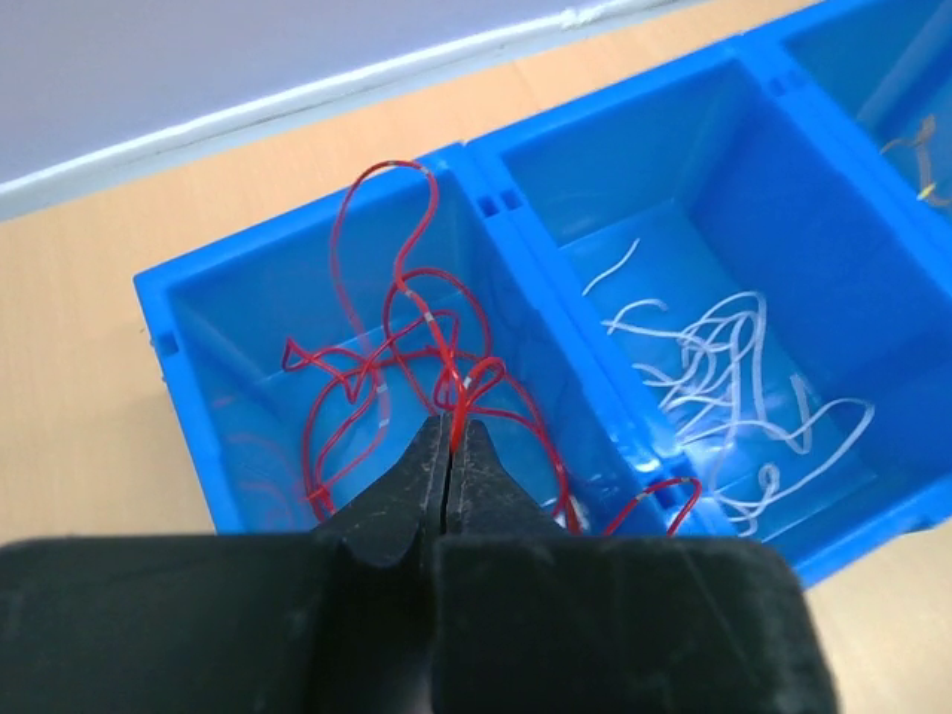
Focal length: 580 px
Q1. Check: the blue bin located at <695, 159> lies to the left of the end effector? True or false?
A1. false

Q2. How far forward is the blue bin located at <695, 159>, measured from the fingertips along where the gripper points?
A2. around 22.0 cm

